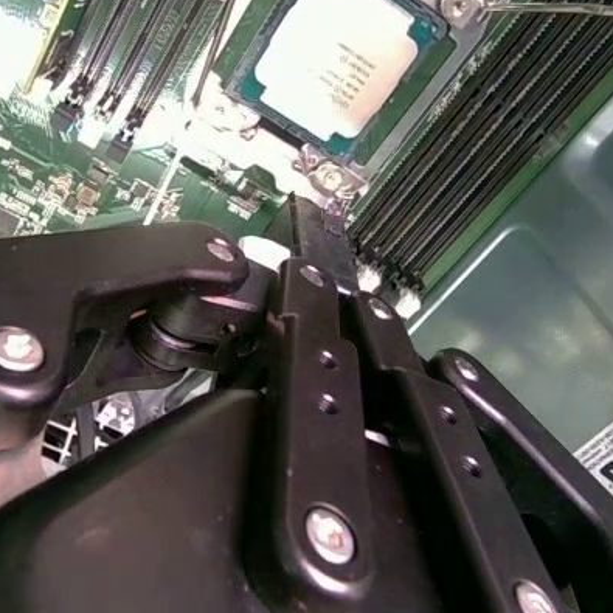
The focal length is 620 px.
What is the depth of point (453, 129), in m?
0.219
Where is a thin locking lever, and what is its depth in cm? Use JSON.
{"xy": [584, 10], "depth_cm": 19.5}
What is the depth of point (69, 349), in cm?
7.5
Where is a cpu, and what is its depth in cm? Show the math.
Pixel: (343, 53)
Edge pixels: (282, 19), (390, 94)
Size in pixels = sqrt((390 - 282)**2 + (94 - 19)**2) = 131 px
True size ~ 4.4 cm
Depth = focal length * true size / size in pixels = 620 * 4.4 / 131 = 20.8 cm
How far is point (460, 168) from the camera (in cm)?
22.9
